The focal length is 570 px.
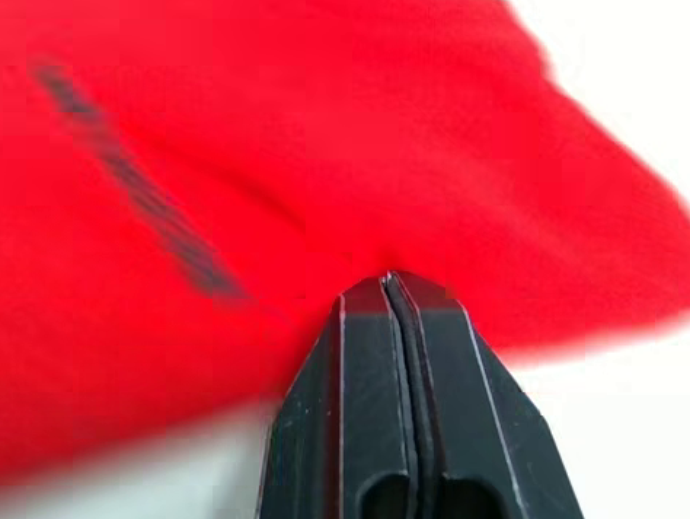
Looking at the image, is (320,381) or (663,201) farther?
(663,201)

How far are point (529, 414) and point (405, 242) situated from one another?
43 millimetres

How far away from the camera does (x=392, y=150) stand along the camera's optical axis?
0.110 meters

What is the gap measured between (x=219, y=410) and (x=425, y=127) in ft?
0.226

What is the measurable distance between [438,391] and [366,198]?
0.156ft

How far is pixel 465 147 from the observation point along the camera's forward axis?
116 millimetres

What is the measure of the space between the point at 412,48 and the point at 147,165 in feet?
0.211

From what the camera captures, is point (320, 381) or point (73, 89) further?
point (73, 89)

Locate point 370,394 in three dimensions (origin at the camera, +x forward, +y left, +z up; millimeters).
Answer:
(62, -3, -15)

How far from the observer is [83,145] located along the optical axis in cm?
10.1

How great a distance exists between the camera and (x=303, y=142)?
0.108 meters

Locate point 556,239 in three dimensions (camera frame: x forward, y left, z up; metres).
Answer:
(0.106, -0.039, 0.004)

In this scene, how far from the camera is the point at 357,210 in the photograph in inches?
3.98

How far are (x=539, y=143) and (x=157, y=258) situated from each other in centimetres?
8.0

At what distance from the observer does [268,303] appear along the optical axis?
0.093 metres

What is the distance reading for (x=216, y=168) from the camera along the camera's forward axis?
0.102 meters

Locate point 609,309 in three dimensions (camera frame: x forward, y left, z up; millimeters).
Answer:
(100, -47, -9)

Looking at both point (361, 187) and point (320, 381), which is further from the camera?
point (361, 187)

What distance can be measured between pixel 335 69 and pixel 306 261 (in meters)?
0.049

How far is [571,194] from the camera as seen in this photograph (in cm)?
11.3

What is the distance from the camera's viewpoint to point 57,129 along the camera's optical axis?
4.04 inches
